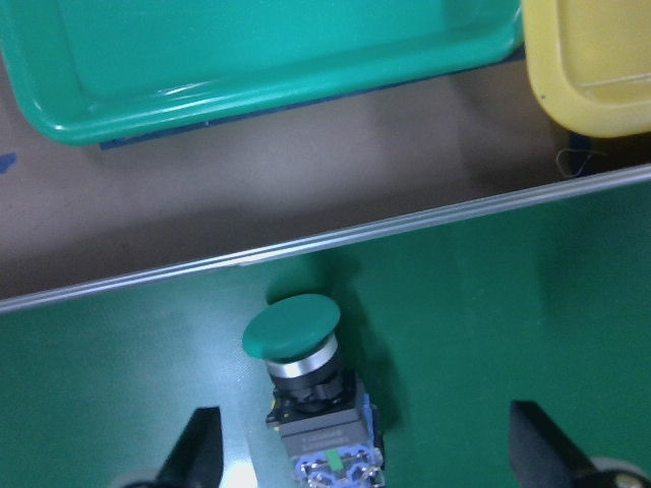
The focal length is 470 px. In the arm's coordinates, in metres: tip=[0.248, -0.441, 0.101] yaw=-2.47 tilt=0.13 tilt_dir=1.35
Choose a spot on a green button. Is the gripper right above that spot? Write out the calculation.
Green button: pixel (286, 330)
Spot straight below the gripper: (365, 359)
Error right in the image ≈ -0.030 m
Error up in the image ≈ 0.020 m
Image right, in the arm's axes = (cos(yaw), sin(yaw)) = (cos(-2.47), sin(-2.47)) = (-0.783, -0.622)
Image up, in the arm's axes = (-sin(yaw), cos(yaw)) = (0.622, -0.783)
Move = error right × image right + error up × image up = -0.030 × (-0.783, -0.622) + 0.020 × (0.622, -0.783) = (0.036, 0.003) m
Target = tip + move = (0.248, -0.441) + (0.036, 0.003) = (0.284, -0.438) m
Length of the move = √(0.036² + 0.003²) = 0.036 m
Lined up (within 0.02 m)? 0.036 ≥ 0.02, so no
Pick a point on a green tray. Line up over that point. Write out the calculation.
Green tray: pixel (103, 70)
Spot straight below the gripper: (365, 359)
Error right in the image ≈ -0.137 m
Error up in the image ≈ 0.133 m
Image right, in the arm's axes = (cos(yaw), sin(yaw)) = (cos(-2.47), sin(-2.47)) = (-0.783, -0.622)
Image up, in the arm's axes = (-sin(yaw), cos(yaw)) = (0.622, -0.783)
Move = error right × image right + error up × image up = -0.137 × (-0.783, -0.622) + 0.133 × (0.622, -0.783) = (0.190, -0.019) m
Target = tip + move = (0.248, -0.441) + (0.190, -0.019) = (0.438, -0.460) m
Length of the move = √(0.190² + (-0.019)²) = 0.191 m
Lined up before moving (within 0.02 m)? 0.191 ≥ 0.02, so no
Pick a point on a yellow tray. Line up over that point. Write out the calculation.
Yellow tray: pixel (588, 46)
Spot straight below the gripper: (365, 359)
Error right in the image ≈ 0.107 m
Error up in the image ≈ 0.135 m
Image right, in the arm's axes = (cos(yaw), sin(yaw)) = (cos(-2.47), sin(-2.47)) = (-0.783, -0.622)
Image up, in the arm's axes = (-sin(yaw), cos(yaw)) = (0.622, -0.783)
Move = error right × image right + error up × image up = 0.107 × (-0.783, -0.622) + 0.135 × (0.622, -0.783) = (0.000, -0.172) m
Target = tip + move = (0.248, -0.441) + (0.000, -0.172) = (0.248, -0.613) m
Length of the move = √(0.000² + (-0.172)²) = 0.172 m
Lined up before moving (within 0.02 m)? 0.172 ≥ 0.02, so no
